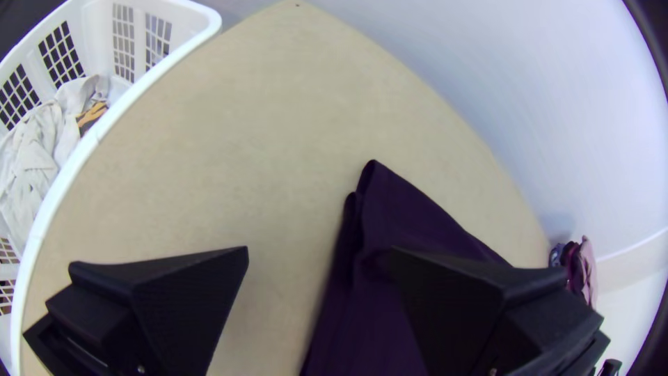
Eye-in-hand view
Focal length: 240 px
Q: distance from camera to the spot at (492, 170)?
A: About 36.5 cm
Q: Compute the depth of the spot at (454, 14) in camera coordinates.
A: About 26.1 cm
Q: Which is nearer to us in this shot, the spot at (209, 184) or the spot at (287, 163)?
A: The spot at (209, 184)
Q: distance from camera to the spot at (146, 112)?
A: About 16.2 cm
